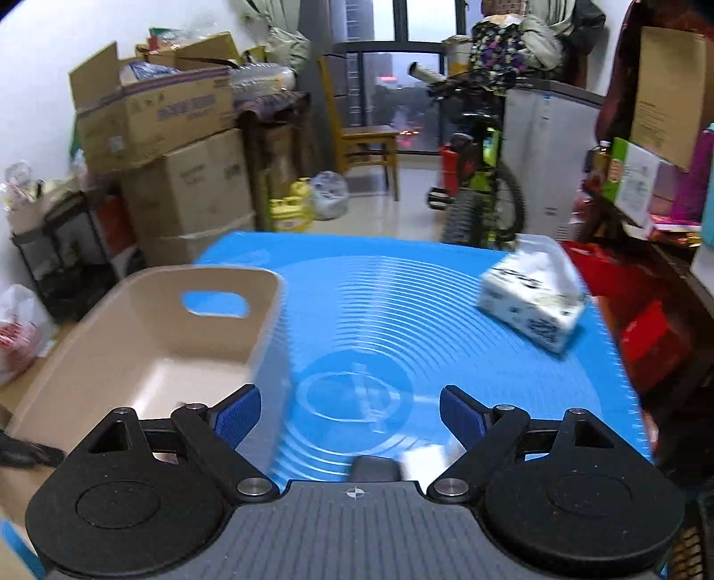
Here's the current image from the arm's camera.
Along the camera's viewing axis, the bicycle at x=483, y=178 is 0.88 m out.
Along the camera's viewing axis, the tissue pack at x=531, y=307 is 0.36 m out.
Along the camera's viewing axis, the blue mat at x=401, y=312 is 0.43 m out.
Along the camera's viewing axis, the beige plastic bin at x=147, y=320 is 0.34 m out.
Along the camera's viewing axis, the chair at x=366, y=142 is 1.75 m out.
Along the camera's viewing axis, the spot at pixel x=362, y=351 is 0.38 m out.
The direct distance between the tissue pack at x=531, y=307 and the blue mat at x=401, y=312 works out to 0.17 m.
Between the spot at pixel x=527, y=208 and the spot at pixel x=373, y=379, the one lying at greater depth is the spot at pixel x=527, y=208.
